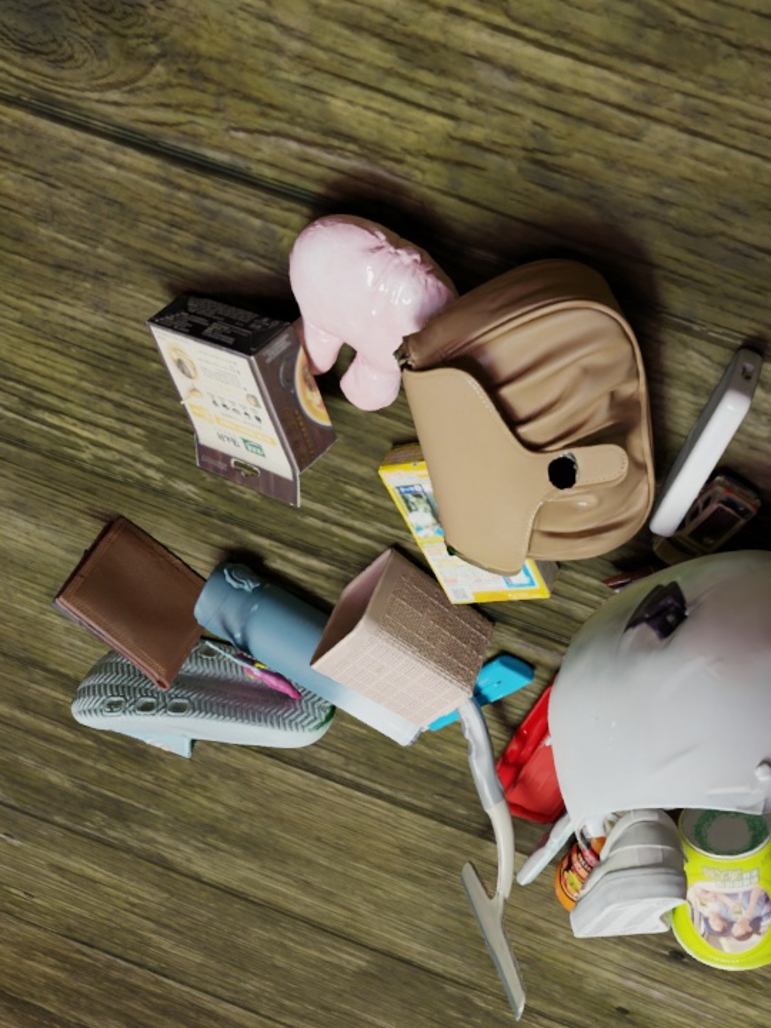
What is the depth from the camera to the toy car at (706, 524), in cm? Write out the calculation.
Opposite edges: (747, 482), (665, 564)
Actual size across the view ≈ 8.0 cm
Size in pixels = √((747 − 665)² + (564 − 482)²) = 116 px
Focal length ≈ 1310 px
Distance from the camera = focal length × actual size ÷ size in pixels = 1310 × 8.0 ÷ 116 = 90.3 cm
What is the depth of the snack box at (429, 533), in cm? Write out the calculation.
Opposite edges: (386, 455), (547, 598)
Actual size across the view ≈ 15.9 cm
Size in pixels = √((547 − 386)² + (598 − 455)²) = 215 px
Distance from the camera = focal length × actual size ÷ size in pixels = 1310 × 15.9 ÷ 215 = 96.9 cm
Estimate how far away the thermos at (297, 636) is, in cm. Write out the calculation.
Opposite edges: (202, 588), (426, 725)
Actual size across the view ≈ 22.3 cm
Size in pixels = √((426 − 202)² + (725 − 588)²) = 263 px
Distance from the camera = focal length × actual size ÷ size in pixels = 1310 × 22.3 ÷ 263 = 111.1 cm
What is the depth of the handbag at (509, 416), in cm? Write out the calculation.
Opposite edges: (501, 273), (581, 560)
Actual size across the view ≈ 18.6 cm
Size in pixels = √((581 − 501)² + (560 − 273)²) = 298 px
Distance from the camera = focal length × actual size ÷ size in pixels = 1310 × 18.6 ÷ 298 = 81.8 cm
